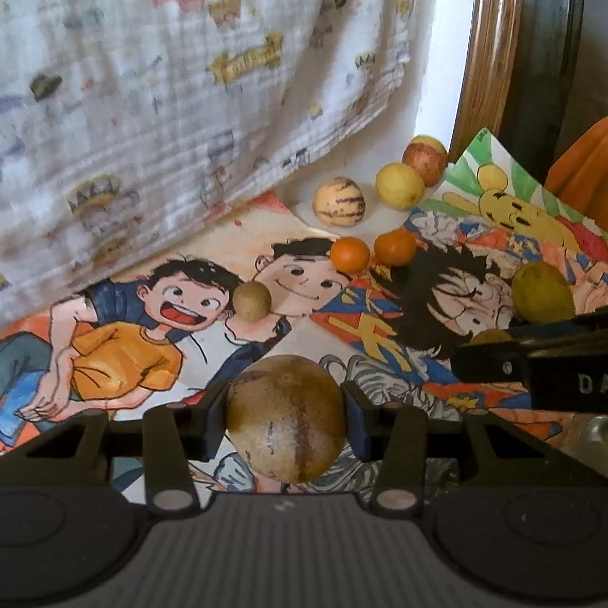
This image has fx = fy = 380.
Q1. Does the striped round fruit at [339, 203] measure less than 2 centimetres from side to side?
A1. No.

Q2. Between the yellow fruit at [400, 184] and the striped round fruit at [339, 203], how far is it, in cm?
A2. 10.3 centimetres.

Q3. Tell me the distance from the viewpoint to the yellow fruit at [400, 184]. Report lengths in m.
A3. 0.413 metres.

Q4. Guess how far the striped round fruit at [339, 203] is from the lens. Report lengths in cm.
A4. 35.9 centimetres.

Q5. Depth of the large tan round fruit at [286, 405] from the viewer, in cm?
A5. 12.3 centimetres.

